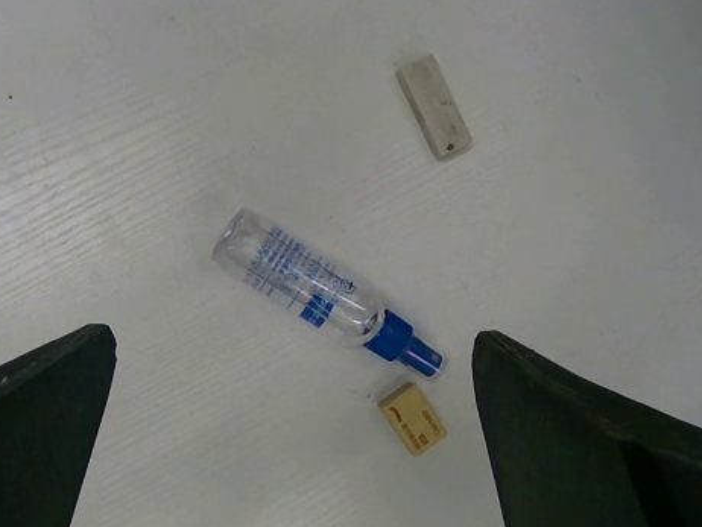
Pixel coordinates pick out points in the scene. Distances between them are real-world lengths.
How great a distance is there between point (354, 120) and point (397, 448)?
17.9 centimetres

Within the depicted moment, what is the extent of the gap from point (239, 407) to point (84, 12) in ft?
0.725

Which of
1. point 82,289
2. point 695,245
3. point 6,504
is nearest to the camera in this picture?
point 6,504

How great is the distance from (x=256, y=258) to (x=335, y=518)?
143mm

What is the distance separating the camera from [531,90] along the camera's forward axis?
0.347 metres

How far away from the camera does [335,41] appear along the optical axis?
12.83 inches

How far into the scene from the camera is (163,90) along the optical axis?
0.306m

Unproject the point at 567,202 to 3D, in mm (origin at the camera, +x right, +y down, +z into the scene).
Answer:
(123, -35, 347)

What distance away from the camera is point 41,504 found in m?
0.108

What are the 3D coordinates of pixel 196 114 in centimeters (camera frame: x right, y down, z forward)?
(-8.1, -7.8, 30.9)

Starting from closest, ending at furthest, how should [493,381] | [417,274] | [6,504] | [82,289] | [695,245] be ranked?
[6,504] < [493,381] < [82,289] < [417,274] < [695,245]

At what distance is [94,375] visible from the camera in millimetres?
134

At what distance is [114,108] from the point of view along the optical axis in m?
0.301

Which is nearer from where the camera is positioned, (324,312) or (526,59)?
(324,312)

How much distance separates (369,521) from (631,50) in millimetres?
309

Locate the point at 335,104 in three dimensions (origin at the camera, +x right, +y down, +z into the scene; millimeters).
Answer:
(-9, -86, 324)

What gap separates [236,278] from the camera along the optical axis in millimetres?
306

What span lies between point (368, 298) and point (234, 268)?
0.070m

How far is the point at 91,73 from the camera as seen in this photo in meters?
0.300

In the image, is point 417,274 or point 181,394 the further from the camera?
point 417,274

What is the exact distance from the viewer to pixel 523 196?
1.121ft

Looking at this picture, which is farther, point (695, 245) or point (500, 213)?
point (695, 245)
